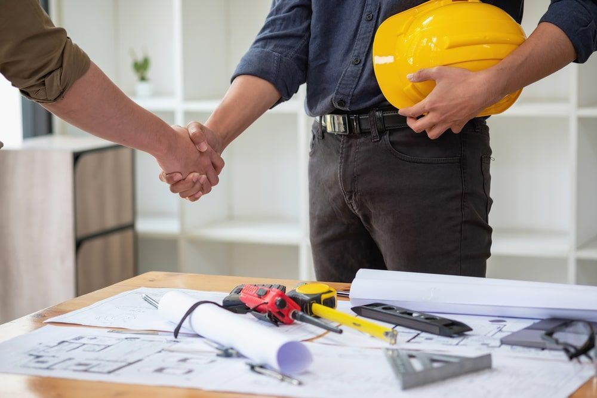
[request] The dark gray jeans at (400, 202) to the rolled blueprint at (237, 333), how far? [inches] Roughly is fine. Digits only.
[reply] 29
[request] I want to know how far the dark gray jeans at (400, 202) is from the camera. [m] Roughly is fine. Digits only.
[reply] 2.30
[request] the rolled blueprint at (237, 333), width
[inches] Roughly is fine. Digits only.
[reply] 2
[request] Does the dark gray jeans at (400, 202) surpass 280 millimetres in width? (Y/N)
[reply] Y
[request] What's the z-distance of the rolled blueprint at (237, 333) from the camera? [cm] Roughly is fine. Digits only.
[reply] 167
